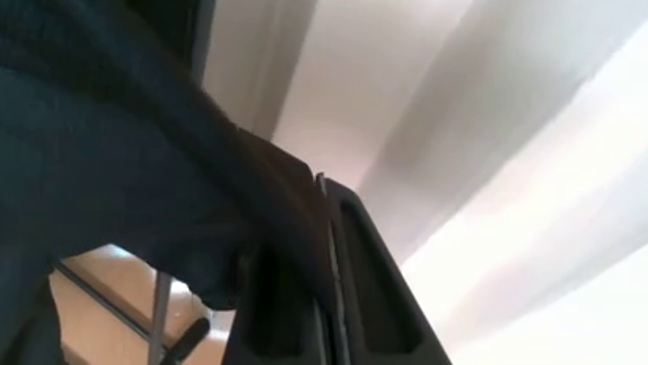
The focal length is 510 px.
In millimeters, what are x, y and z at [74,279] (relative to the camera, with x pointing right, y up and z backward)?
(-591, -229, -1127)

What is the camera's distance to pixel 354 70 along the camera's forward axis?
1.861ft

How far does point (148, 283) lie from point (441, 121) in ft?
2.933

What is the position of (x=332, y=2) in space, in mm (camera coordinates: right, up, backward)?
(7, 173, -503)

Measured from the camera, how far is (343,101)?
602mm

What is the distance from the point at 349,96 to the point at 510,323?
13.88 inches

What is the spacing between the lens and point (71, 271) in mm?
1125

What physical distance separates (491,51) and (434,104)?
0.300 feet

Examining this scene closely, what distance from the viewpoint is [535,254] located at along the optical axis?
1.889 ft

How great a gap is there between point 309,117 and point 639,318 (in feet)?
1.372

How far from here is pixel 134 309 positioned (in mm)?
1144

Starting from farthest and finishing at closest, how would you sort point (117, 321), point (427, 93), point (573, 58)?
1. point (117, 321)
2. point (427, 93)
3. point (573, 58)

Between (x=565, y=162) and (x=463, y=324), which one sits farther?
(x=463, y=324)

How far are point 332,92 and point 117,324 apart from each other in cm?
83.1

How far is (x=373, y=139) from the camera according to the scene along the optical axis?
2.129 feet

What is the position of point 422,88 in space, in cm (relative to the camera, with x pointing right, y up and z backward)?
(10.6, 10.2, -57.6)

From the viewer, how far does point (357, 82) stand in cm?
58.1

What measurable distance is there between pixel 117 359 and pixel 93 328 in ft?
0.307

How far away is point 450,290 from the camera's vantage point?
2.287ft

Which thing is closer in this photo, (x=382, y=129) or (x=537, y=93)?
(x=537, y=93)

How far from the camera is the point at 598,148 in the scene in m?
0.469

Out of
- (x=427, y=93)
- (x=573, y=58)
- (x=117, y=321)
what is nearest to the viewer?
(x=573, y=58)
